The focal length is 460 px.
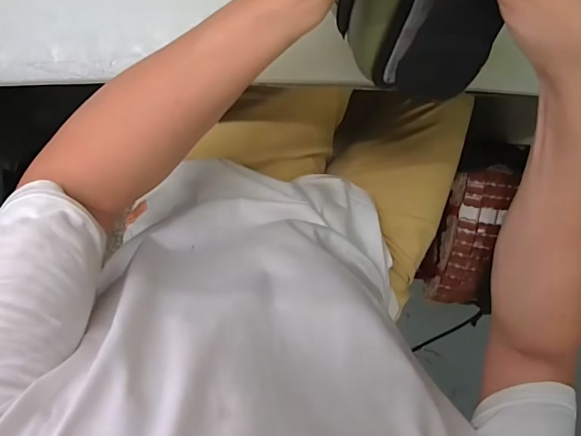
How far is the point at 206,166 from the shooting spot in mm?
481

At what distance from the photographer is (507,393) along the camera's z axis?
12.33 inches

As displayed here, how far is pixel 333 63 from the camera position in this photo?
1.358ft

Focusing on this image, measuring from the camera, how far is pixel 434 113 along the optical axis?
1.970 feet

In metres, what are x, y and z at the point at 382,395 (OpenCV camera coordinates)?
(0.062, 0.117, 0.282)

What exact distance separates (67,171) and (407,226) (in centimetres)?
42.8

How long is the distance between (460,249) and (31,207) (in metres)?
0.604

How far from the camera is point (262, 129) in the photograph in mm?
510

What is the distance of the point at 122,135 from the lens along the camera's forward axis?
285 millimetres

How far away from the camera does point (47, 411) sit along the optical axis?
0.175 metres

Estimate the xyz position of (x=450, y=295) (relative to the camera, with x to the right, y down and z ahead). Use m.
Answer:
(0.259, 0.130, 0.706)

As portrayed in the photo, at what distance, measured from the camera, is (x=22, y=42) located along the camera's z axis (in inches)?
13.66

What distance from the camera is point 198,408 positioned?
0.216 meters

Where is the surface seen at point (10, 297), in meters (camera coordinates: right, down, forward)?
(-0.149, 0.048, 0.214)
